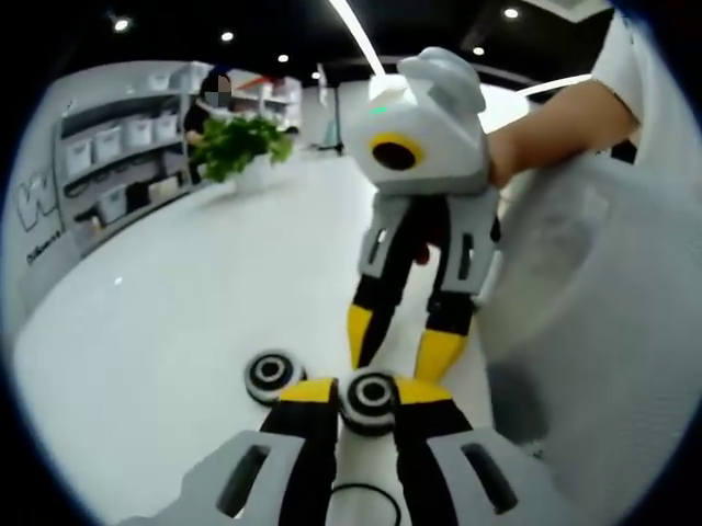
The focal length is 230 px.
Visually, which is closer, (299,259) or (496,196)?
(496,196)

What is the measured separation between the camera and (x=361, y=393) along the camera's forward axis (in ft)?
0.404

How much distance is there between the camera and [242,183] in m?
0.684

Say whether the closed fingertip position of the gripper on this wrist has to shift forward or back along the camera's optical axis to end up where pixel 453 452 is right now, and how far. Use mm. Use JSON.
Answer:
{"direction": "back", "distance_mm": 69}

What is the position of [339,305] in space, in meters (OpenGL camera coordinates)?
(-0.019, -0.034, -0.221)

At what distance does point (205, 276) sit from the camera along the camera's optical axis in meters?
0.272

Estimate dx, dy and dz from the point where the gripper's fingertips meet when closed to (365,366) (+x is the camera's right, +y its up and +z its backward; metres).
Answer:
(0.001, -0.009, -0.037)

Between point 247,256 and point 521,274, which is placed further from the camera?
point 247,256

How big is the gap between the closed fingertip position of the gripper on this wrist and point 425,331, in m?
0.042

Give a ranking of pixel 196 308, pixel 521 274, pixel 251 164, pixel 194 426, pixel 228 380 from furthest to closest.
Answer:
1. pixel 251 164
2. pixel 196 308
3. pixel 521 274
4. pixel 228 380
5. pixel 194 426

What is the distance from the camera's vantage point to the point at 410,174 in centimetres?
11.9

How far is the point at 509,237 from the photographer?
215 mm

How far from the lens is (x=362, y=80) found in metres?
3.872

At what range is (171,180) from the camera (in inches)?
67.55

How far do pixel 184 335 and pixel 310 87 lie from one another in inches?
214.92

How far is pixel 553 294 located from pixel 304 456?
0.678ft

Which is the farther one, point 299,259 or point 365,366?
point 299,259

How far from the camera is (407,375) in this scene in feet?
0.499

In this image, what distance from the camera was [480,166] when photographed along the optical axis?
0.100 meters

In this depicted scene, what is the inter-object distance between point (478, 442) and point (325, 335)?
0.153 metres

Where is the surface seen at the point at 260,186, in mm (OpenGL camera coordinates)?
(-339, 286, -719)

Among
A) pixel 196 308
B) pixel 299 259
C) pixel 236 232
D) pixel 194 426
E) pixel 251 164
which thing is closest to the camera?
pixel 194 426

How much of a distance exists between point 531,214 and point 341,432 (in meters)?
0.256

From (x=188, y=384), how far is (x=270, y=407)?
0.260ft

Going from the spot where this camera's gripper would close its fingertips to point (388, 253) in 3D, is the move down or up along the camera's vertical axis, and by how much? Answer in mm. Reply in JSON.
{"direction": "up", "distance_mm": 69}

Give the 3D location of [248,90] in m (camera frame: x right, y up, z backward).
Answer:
(-1.633, 2.653, -2.401)

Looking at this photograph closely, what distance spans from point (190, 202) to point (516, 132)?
1097mm
